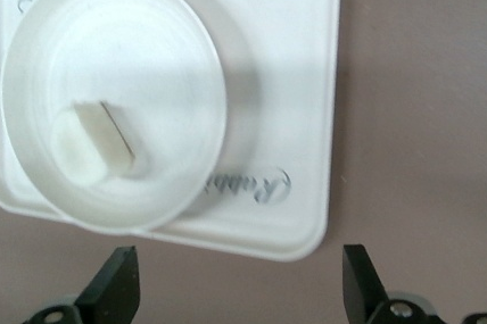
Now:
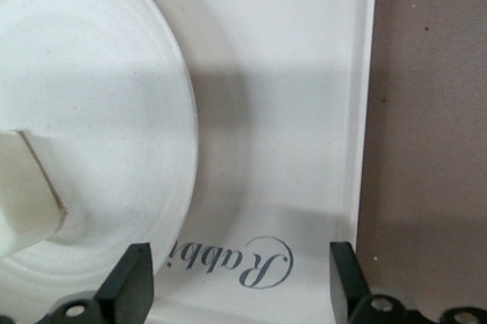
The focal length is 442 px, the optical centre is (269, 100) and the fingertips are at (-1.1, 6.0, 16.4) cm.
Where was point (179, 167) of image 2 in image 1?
[213, 125]
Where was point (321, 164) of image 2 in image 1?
[307, 124]
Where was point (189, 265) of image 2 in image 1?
[220, 189]
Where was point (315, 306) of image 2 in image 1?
[306, 214]
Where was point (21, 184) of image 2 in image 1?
[106, 137]
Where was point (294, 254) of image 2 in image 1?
[290, 180]
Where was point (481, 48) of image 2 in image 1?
[408, 40]
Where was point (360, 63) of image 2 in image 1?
[330, 54]
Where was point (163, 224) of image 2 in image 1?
[202, 163]
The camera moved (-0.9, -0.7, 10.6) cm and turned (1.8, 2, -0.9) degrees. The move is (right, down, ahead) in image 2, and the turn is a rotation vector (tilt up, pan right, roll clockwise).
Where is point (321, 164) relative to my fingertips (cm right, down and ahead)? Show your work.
In image 1: (307, 124)
Lens distortion: small
Corrected for the turn = (307, 124) rotated by (-1.8, -2, 0.9) degrees = (291, 138)
Disparity in x = 291 - 321 = -30 px
Pixels from centre = 291 - 269 = 22 px
Depth = (focal length * move right - pixels from centre * move ahead) / disparity = (442 * (-0.9) - 22 * 10.6) / (-30) = (-397.8 - 233.2) / (-30) = -631 / (-30) = 21.0 cm
Right of the camera = (x - centre x) * depth / focal length = (321 - 269) * 21.0 / 442 = 2.5 cm
Down from the camera = (y - centre y) * depth / focal length = (164 - 100) * 21.0 / 442 = 3.0 cm
Offset = (right, down, depth) - fingertips = (2.5, 3.0, 21.0) - (-1.1, 6.0, 16.4) = (3.6, -3.0, 4.6) cm
If I closed now, would that point be between the fingertips? no
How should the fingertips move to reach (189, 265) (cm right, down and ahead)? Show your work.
In image 1: (220, 189)
Lens distortion: small
Corrected for the turn = (220, 189) rotated by (-1.8, -2, 0.9) degrees = (202, 203)
Disparity in y = 203 - 265 = -62 px
Pixels from centre = 203 - 100 = 103 px
Depth = (focal length * move down - pixels from centre * move ahead) / disparity = (442 * (-0.7) - 103 * 10.6) / (-62) = (-309.4 - 1091.8) / (-62) = -1401.2 / (-62) = 22.6 cm
Right of the camera = (x - centre x) * depth / focal length = (189 - 269) * 22.6 / 442 = -4.1 cm
Down from the camera = (y - centre y) * depth / focal length = (265 - 100) * 22.6 / 442 = 8.4 cm
Offset = (right, down, depth) - fingertips = (-4.1, 8.4, 22.6) - (-1.1, 6.0, 16.4) = (-3.0, 2.4, 6.2) cm
If I closed now, would that point be between the fingertips? no
